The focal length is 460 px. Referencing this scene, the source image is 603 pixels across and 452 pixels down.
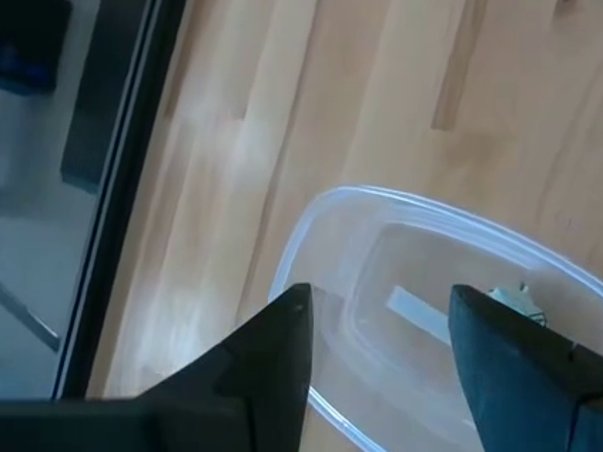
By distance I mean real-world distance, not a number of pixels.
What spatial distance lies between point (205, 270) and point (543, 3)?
0.241 metres

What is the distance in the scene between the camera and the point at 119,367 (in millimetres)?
354

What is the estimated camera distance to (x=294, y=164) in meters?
0.273

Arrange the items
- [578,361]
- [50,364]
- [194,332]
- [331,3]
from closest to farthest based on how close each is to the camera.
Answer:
1. [578,361]
2. [331,3]
3. [194,332]
4. [50,364]

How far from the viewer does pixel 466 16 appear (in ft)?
0.718

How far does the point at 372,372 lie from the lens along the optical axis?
0.745 feet

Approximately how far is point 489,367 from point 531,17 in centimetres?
18.4

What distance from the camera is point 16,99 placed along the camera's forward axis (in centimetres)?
212.1

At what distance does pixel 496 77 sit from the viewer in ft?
0.677

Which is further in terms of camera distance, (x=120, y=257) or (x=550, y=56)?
(x=120, y=257)

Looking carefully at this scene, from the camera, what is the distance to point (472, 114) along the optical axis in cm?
21.1

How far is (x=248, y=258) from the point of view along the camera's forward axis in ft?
0.941

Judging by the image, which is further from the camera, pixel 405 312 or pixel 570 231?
pixel 405 312

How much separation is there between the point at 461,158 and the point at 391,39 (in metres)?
0.080

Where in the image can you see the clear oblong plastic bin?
(351, 241)

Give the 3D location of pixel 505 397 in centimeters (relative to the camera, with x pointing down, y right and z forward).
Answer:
(2.9, 3.4, 7.5)

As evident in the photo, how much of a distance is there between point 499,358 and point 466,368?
0.63 inches

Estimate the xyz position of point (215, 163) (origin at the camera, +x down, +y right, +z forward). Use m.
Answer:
(-0.042, -0.056, 0.315)
